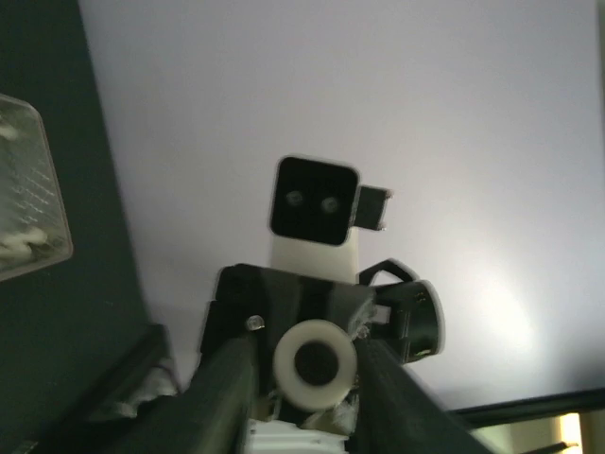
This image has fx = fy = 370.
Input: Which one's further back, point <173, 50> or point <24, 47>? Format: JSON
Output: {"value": "point <173, 50>"}
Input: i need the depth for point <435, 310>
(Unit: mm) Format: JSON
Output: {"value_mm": 260}
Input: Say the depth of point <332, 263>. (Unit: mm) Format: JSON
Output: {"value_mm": 201}
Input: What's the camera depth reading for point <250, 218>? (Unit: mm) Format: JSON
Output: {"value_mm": 721}
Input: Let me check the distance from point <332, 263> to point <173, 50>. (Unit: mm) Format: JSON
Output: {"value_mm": 650}
